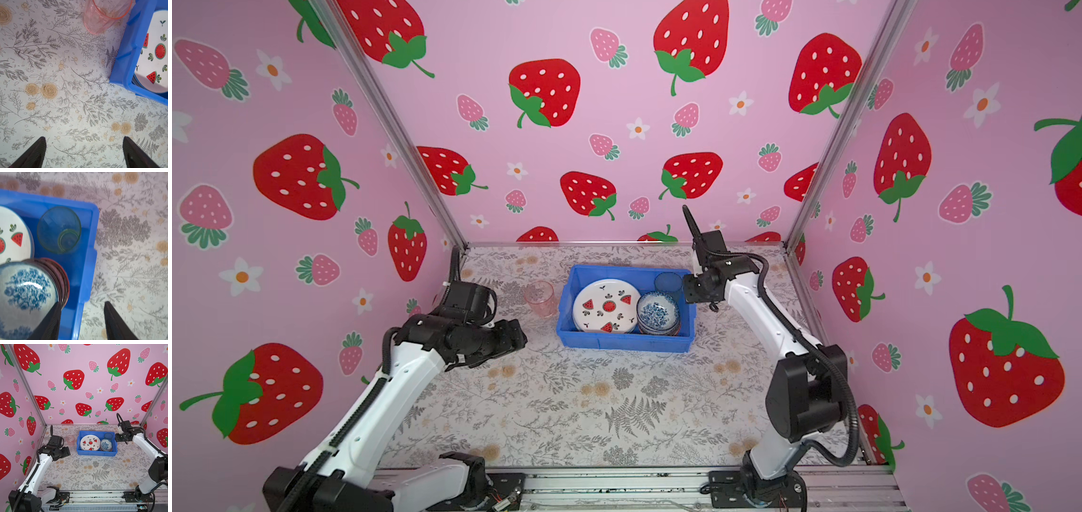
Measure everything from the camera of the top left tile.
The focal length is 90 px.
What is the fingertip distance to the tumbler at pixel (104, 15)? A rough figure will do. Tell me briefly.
It's 19 cm.

